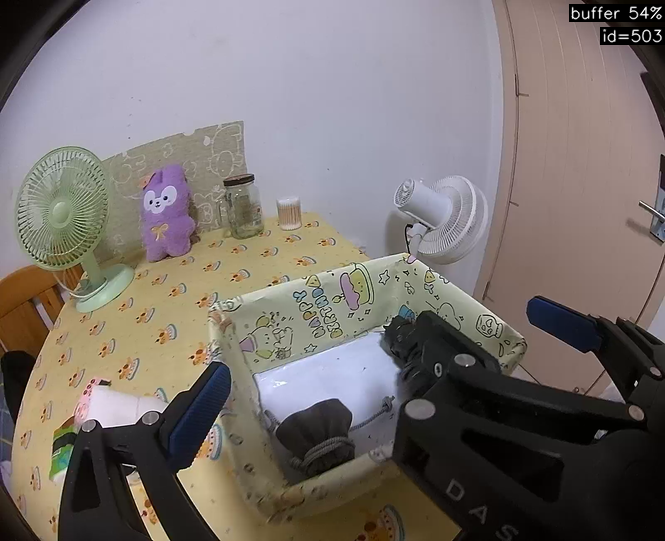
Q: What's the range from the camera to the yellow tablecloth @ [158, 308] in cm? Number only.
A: 34.7
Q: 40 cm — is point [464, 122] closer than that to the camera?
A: no
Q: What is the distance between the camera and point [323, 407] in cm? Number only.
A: 17.2
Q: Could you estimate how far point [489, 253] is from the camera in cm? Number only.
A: 109.7
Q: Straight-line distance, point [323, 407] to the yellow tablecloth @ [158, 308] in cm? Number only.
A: 33.5
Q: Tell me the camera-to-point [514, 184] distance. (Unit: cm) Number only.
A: 84.3
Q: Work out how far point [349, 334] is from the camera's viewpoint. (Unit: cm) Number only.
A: 26.0
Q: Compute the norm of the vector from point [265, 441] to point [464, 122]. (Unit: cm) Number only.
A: 111.3
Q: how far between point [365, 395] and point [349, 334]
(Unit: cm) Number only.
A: 6.6
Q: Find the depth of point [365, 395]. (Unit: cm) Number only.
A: 22.1
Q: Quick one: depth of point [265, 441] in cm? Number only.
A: 13.9
